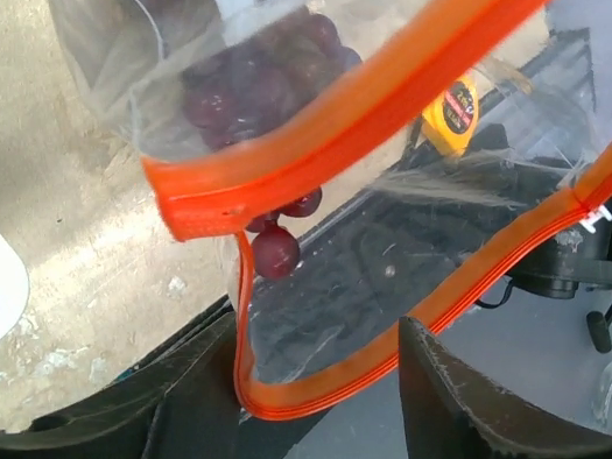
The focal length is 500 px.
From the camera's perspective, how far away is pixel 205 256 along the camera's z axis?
11.71 inches

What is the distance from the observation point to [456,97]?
0.386 m

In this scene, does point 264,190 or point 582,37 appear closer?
point 264,190

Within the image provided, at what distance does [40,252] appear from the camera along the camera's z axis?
0.802ft

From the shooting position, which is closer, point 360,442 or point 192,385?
point 192,385

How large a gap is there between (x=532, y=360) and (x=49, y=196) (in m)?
0.516

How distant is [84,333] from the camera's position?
0.859ft

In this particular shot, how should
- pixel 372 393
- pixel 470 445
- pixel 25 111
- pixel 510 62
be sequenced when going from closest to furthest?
pixel 470 445 → pixel 25 111 → pixel 372 393 → pixel 510 62

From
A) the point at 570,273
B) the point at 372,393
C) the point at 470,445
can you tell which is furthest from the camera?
the point at 372,393

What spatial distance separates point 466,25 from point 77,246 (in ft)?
0.725

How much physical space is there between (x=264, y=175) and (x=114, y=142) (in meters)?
0.180

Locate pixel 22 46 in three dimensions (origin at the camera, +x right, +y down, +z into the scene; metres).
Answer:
(-0.122, -0.080, 0.229)

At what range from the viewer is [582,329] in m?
0.625

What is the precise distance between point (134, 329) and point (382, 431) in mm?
233

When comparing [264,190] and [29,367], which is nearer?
[264,190]

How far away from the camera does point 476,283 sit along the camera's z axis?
6.46 inches

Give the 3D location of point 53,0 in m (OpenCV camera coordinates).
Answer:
(-0.111, -0.101, 0.233)

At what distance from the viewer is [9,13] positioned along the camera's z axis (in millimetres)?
225

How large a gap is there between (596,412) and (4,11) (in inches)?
30.81

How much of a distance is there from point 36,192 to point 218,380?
175 mm

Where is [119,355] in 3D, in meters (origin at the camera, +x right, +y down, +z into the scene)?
(-0.099, 0.067, 0.274)

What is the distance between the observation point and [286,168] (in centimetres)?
10.2

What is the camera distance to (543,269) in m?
0.295
